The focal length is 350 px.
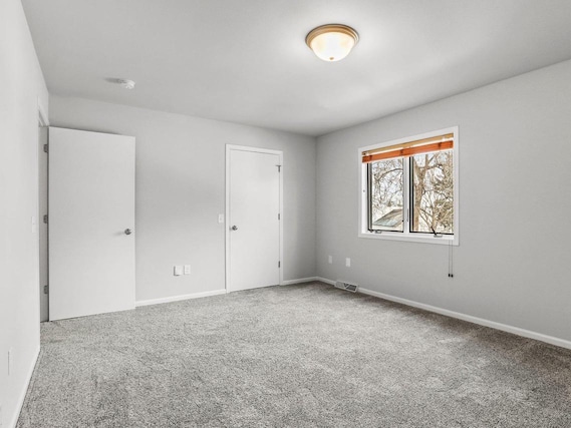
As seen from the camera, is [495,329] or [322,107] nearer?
[495,329]

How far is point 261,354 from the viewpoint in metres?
2.80

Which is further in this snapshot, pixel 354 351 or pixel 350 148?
pixel 350 148

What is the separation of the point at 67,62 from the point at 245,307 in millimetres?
3004

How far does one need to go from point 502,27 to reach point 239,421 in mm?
3009

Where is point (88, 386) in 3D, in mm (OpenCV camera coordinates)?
(-1284, 1130, 2336)

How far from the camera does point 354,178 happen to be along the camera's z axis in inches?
198

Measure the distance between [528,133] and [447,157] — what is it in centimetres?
95

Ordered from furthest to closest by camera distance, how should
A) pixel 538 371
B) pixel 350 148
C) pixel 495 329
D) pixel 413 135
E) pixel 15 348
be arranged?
pixel 350 148 → pixel 413 135 → pixel 495 329 → pixel 538 371 → pixel 15 348

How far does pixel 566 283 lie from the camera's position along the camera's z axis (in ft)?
9.36

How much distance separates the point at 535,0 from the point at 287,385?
112 inches

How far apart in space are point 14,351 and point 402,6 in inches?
120

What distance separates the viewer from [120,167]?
4.09 metres

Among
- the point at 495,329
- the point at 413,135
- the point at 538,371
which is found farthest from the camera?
the point at 413,135

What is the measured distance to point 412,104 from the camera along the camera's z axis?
4.05 m

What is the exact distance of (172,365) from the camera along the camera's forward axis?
8.62ft

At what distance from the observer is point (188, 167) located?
4.65m

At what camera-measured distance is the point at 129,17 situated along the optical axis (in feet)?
7.74

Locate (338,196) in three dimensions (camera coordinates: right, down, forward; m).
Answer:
(0.82, -0.26, 5.34)

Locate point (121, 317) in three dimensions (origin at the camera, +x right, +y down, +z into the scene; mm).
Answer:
(-1760, 1115, 3837)

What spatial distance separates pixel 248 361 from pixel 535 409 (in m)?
1.86

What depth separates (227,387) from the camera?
2.29 meters

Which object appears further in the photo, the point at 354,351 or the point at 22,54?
the point at 354,351
